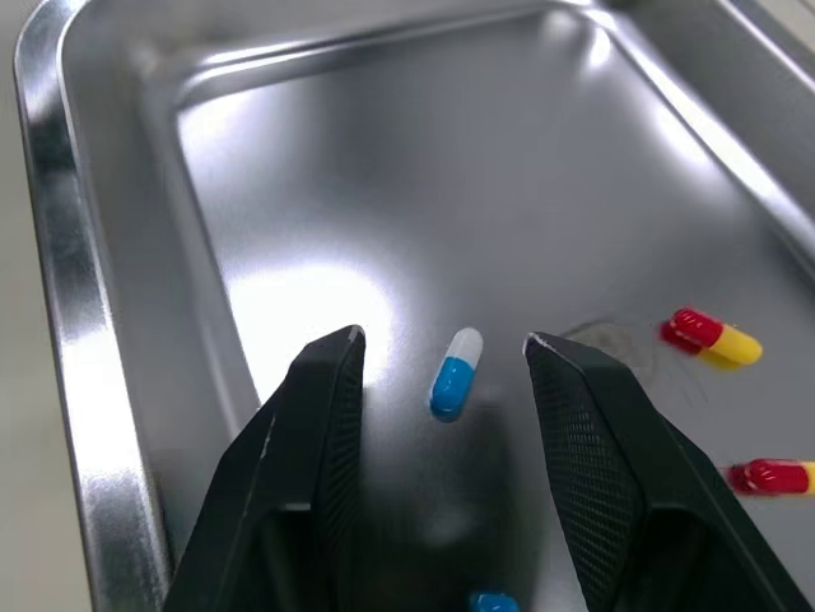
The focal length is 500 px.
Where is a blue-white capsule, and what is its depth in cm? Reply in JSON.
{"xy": [451, 388], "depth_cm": 11.6}
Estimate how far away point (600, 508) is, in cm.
6.8
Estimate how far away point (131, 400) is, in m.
0.088
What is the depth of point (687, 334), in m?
0.131
